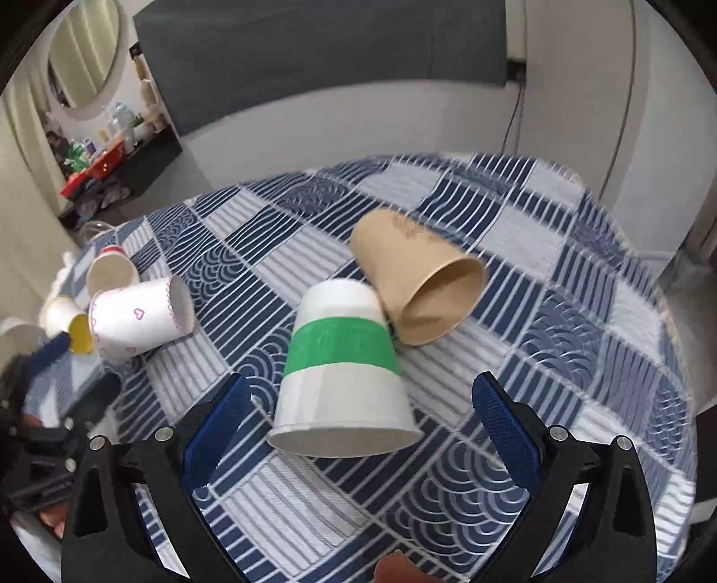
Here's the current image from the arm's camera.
[request] Which of these two is further from the camera: pixel 419,420, pixel 372,402?
A. pixel 372,402
B. pixel 419,420
[reply] B
[request] Which of these two is further from the camera: pixel 253,420, pixel 178,230?
A. pixel 253,420
B. pixel 178,230
[reply] B
[request] Which of these two is further from the camera: pixel 144,372, pixel 578,341?
A. pixel 144,372
B. pixel 578,341
[reply] A
